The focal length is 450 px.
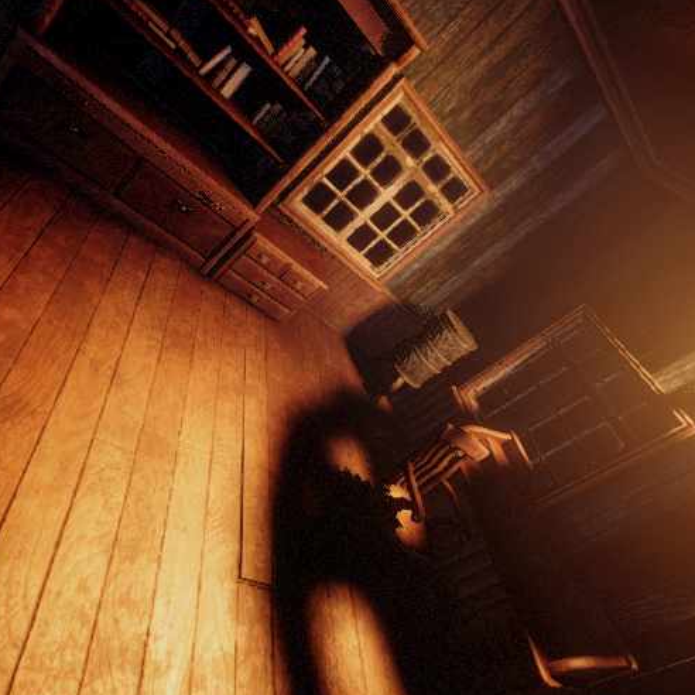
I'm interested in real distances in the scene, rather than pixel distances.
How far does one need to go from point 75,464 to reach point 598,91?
5.23m

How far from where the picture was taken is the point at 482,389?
507 cm

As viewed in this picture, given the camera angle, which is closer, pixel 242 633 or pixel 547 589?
pixel 242 633

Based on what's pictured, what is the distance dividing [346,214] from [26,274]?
8.54m

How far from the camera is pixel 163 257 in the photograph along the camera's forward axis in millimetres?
3918

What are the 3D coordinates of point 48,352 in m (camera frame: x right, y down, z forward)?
(-1.69, 0.02, 2.56)

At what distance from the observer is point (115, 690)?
6.29ft

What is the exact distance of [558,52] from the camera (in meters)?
3.98

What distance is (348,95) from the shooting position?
3675 millimetres

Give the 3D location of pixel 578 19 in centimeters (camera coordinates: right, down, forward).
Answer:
(200, -284, 377)

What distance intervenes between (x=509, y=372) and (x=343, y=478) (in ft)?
7.20

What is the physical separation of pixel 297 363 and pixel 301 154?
198 cm

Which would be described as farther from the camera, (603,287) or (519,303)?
(519,303)

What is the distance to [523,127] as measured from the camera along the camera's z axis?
440 centimetres

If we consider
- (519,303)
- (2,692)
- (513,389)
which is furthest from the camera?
(513,389)

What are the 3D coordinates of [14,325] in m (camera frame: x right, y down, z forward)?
(-1.84, -0.13, 2.50)

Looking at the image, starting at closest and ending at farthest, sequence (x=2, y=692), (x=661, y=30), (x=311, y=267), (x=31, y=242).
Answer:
(x=2, y=692) → (x=31, y=242) → (x=661, y=30) → (x=311, y=267)

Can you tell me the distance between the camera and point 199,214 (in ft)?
12.7

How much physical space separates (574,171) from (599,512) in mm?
3441

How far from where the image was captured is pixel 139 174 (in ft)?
11.7

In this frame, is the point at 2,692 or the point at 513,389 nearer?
the point at 2,692

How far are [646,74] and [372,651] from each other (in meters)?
4.98

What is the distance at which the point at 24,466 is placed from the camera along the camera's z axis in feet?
6.99
